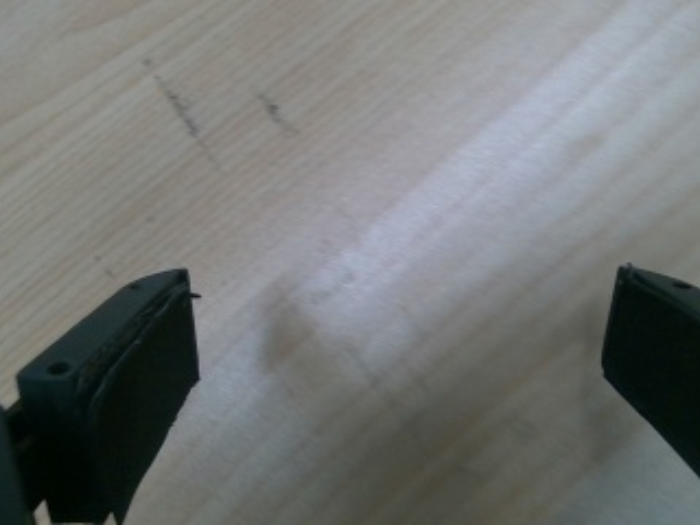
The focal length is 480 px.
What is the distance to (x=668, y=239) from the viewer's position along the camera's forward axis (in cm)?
10.9

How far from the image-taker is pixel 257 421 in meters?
0.12

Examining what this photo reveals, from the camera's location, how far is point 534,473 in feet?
0.35

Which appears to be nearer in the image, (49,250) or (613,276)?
(613,276)

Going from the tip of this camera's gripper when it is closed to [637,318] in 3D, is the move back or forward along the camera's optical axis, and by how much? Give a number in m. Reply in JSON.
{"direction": "back", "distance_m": 0.033}

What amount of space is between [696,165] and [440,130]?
0.06 meters

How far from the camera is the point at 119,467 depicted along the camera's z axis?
66 mm

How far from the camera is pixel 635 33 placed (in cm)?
11.5

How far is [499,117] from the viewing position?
118 mm

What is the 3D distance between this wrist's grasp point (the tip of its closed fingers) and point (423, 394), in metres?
0.03

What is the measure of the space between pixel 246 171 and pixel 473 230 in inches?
2.44

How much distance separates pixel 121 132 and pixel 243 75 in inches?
1.56

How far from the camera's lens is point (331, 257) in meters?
0.12

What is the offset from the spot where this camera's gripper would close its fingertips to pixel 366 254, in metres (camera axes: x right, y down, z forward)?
(-0.005, -0.009, 0.007)

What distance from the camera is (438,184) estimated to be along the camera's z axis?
0.12 m

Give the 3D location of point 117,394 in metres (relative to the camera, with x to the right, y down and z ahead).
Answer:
(-0.032, 0.018, 0.066)

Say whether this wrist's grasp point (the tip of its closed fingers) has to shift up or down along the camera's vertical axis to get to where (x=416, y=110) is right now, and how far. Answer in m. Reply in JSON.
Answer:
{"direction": "up", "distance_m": 0.047}

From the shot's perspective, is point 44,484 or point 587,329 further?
point 587,329

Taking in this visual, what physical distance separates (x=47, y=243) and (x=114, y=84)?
51mm

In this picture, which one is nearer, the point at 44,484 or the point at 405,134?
the point at 44,484

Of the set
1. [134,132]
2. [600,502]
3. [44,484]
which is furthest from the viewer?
[134,132]

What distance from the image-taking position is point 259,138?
12.9cm

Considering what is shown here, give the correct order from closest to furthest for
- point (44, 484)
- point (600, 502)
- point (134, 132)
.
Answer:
point (44, 484) < point (600, 502) < point (134, 132)

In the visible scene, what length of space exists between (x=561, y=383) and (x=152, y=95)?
0.13m

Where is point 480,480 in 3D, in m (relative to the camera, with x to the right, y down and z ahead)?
(0.030, 0.050, 0.110)

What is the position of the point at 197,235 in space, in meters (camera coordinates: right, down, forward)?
(-0.041, -0.007, 0.129)

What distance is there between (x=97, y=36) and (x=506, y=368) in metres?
0.15
